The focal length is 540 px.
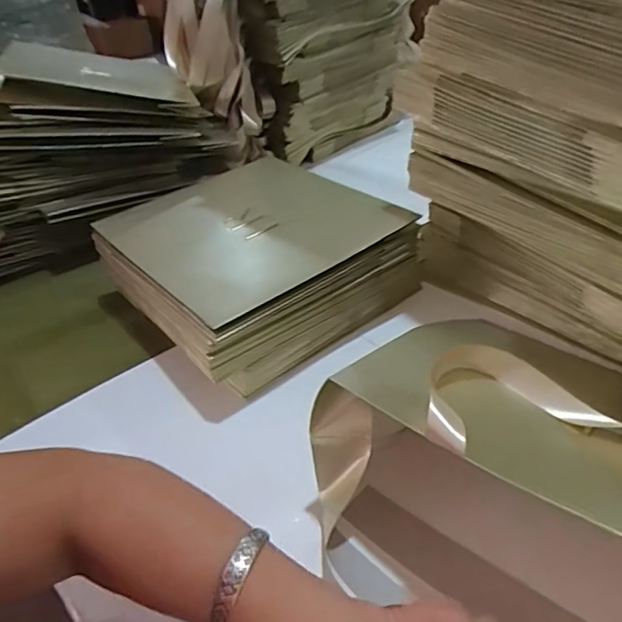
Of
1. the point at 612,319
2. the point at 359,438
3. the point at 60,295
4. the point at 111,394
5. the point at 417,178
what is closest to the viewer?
the point at 359,438

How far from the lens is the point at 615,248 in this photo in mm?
501

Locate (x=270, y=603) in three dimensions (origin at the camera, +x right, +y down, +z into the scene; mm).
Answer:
(-23, 169, 312)

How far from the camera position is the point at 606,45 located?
1.437ft

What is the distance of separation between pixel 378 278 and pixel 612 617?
0.379m

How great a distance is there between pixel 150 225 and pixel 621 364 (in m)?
0.571

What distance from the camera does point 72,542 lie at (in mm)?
314

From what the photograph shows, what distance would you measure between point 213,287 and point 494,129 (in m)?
0.322

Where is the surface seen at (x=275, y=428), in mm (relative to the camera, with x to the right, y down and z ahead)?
(-37, 120, 553)

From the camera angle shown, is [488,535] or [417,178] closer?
[488,535]

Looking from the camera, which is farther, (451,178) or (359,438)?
(451,178)

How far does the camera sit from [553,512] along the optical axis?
41.5 cm

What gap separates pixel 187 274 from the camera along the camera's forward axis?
604 millimetres

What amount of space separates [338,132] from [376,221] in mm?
565

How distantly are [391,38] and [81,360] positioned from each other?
0.852 meters

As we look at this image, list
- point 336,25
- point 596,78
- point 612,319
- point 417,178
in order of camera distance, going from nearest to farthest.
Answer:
point 596,78, point 612,319, point 417,178, point 336,25

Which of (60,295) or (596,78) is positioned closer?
(596,78)

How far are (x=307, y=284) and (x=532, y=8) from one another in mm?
319

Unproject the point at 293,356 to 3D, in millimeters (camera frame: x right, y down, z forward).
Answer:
(-19, 50, 590)

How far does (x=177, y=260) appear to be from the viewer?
626 mm

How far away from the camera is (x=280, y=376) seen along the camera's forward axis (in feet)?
1.922

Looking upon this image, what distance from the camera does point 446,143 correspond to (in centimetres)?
59.8

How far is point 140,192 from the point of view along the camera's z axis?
2.695ft
